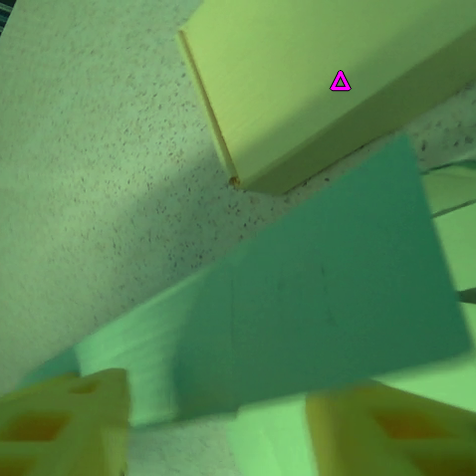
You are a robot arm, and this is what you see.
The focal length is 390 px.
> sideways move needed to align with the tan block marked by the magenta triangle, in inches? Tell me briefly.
2.1 in right.
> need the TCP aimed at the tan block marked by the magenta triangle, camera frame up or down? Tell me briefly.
It's up.
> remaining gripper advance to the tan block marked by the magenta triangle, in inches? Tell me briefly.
About 4.3 in.
